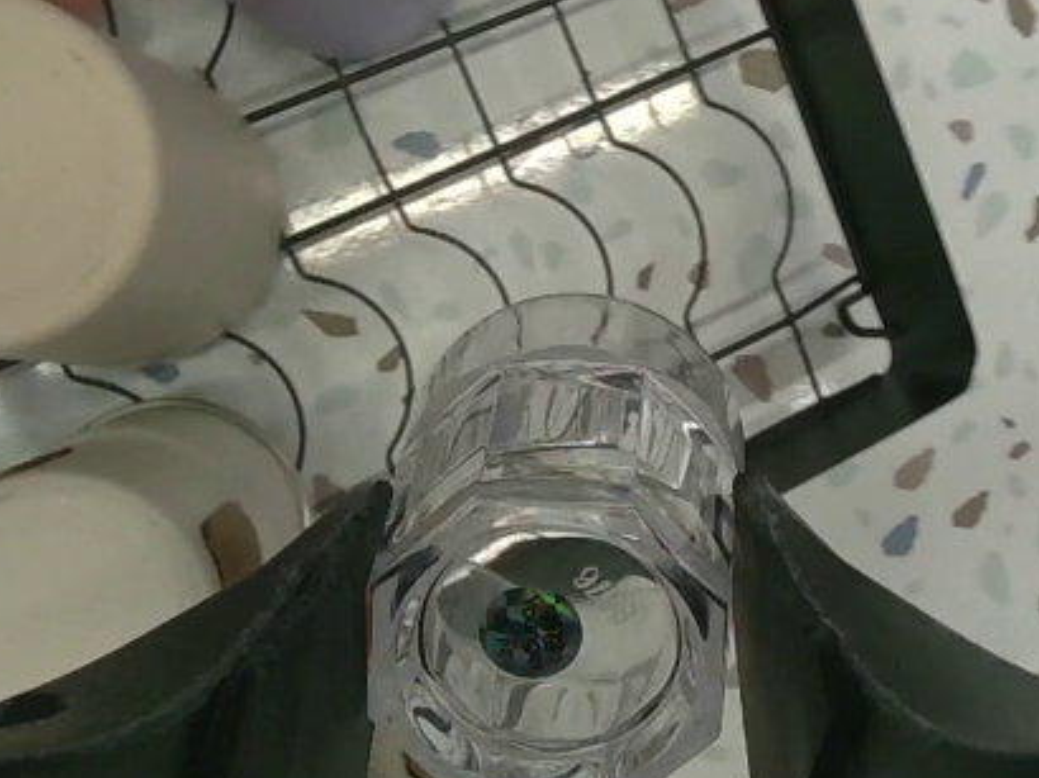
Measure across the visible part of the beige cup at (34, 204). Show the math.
Real size ≈ 5.9 cm
Opposite edges: (23, 359), (49, 5)
Apparent size = √((49 − 23)² + (359 − 5)²) = 355 px
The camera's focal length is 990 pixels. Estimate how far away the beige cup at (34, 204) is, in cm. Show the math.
Distance = focal length × real size / apparent size = 990 × 5.9 / 355 = 16.5 cm
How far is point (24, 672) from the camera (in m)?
0.20
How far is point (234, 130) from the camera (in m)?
0.25
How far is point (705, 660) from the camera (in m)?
0.08
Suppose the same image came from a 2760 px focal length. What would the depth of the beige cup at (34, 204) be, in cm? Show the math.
Distance = focal length × real size / apparent size = 2760 × 5.9 / 355 = 45.9 cm
